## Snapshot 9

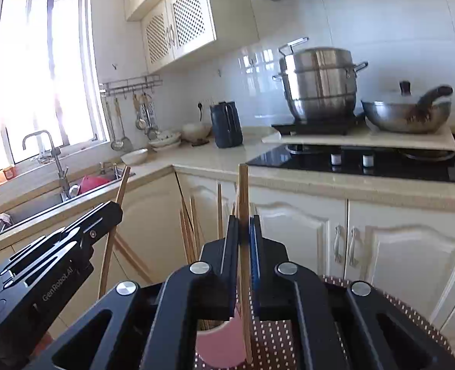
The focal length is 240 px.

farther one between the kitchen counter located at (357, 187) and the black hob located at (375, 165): black hob
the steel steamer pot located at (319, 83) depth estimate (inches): 26.7
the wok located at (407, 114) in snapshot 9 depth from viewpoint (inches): 18.7
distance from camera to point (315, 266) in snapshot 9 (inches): 28.8
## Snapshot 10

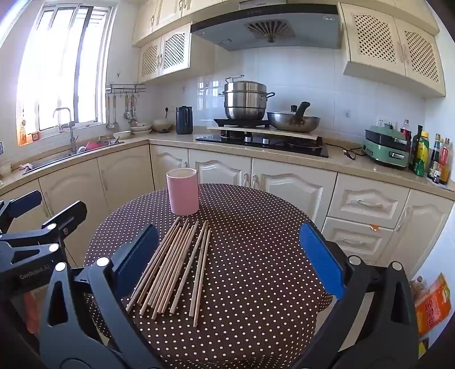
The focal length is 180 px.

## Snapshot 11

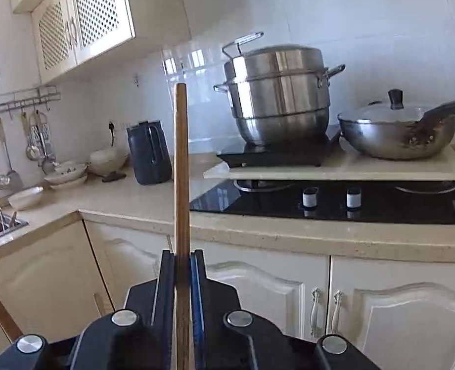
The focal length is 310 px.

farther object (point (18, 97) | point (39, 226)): point (18, 97)
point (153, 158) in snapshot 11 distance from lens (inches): 43.4
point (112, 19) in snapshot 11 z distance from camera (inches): 37.8
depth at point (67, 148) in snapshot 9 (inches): 50.0
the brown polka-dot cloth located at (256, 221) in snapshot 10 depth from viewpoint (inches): 17.5
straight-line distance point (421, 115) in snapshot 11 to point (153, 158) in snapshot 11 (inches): 35.0
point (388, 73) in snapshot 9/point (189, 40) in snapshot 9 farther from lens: point (189, 40) in snapshot 9
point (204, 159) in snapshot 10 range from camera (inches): 39.6
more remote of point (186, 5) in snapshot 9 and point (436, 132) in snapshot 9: point (186, 5) in snapshot 9
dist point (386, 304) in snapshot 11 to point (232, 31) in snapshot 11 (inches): 41.7
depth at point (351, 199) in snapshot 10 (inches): 26.1
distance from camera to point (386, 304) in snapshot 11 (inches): 20.5
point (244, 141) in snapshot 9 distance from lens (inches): 49.9
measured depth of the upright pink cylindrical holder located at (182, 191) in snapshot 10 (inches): 17.4
